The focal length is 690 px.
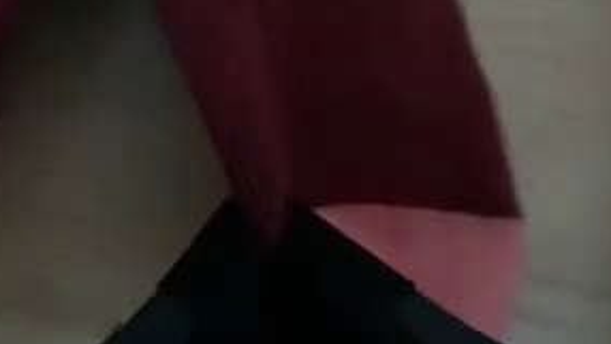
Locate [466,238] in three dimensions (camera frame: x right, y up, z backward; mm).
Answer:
(28, -12, -133)

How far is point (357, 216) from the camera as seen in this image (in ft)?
0.42

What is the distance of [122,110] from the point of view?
0.12m

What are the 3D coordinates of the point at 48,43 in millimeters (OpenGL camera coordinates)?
(-47, 23, -121)

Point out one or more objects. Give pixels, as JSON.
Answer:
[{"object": "red garment", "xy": [242, 152]}]

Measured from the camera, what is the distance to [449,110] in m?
0.13

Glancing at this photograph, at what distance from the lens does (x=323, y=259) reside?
0.276ft

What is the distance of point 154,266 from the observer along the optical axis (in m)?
0.13

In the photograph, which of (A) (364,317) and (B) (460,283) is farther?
(B) (460,283)

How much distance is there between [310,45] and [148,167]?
37mm

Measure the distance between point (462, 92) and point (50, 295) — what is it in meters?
0.08

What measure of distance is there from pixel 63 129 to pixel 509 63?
8.4cm

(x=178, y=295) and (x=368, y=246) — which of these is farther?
(x=368, y=246)

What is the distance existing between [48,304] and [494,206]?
8.4 cm

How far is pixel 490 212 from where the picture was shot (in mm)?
135

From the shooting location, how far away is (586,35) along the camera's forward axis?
0.14 metres

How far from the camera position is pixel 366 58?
12.7cm
